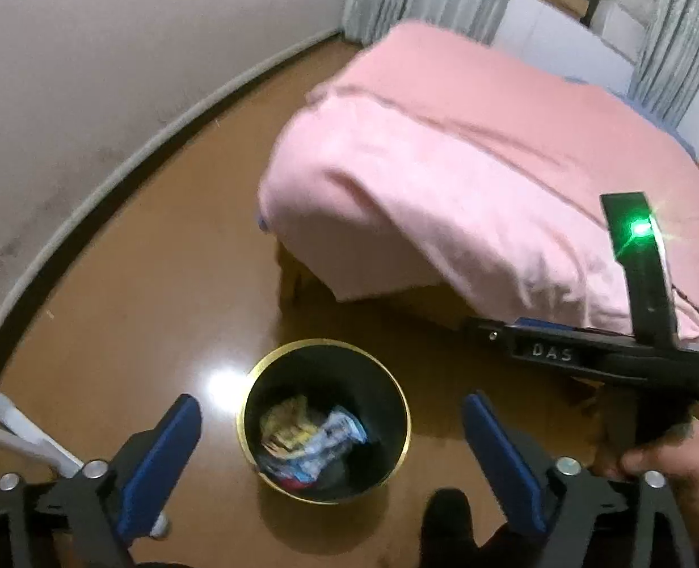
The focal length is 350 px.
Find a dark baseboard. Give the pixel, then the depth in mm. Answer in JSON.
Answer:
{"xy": [43, 274], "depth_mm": 615}

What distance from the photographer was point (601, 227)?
69.3 centimetres

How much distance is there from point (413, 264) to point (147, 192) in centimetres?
88.3

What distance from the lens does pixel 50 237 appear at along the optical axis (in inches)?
24.42

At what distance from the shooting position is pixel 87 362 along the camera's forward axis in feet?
1.98

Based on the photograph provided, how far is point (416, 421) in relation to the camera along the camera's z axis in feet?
2.42

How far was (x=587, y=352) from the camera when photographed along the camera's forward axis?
0.14 metres

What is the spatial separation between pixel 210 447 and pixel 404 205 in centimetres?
56.1

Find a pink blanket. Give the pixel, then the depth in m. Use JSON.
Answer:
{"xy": [469, 189], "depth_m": 0.533}

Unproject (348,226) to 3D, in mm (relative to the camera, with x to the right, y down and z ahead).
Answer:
(-1, -74, 451)

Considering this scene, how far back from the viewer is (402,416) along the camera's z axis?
0.49m

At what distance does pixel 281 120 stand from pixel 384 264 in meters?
1.14

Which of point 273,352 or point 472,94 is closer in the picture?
point 273,352

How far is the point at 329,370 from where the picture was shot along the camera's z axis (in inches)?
23.01

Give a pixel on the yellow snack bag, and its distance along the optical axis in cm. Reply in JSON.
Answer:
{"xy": [285, 427], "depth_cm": 59.4}

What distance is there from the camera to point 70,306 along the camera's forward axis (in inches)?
25.91

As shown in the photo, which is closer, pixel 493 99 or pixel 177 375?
pixel 177 375

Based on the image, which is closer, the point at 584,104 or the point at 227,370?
the point at 227,370

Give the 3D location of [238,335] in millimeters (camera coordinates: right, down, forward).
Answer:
(-249, 113, 750)

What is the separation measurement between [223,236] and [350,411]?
575 millimetres
